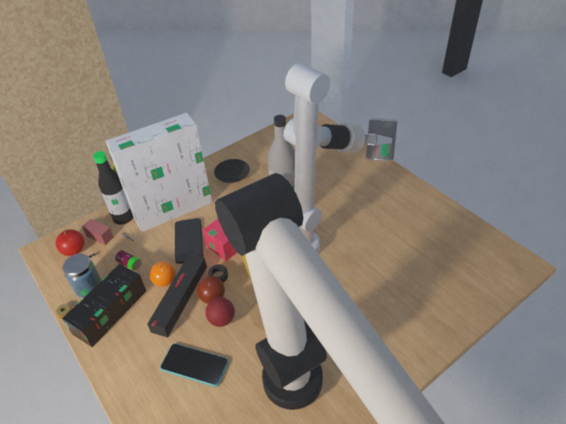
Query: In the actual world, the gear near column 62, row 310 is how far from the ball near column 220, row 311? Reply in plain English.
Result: The straight-line distance between the gear near column 62, row 310 and the ball near column 220, row 311 is 0.41 m.
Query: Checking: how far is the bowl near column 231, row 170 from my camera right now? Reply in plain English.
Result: The bowl near column 231, row 170 is at a depth of 1.58 m.
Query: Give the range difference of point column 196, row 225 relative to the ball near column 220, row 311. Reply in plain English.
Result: Point column 196, row 225 is more remote from the camera than the ball near column 220, row 311 by 0.27 m.
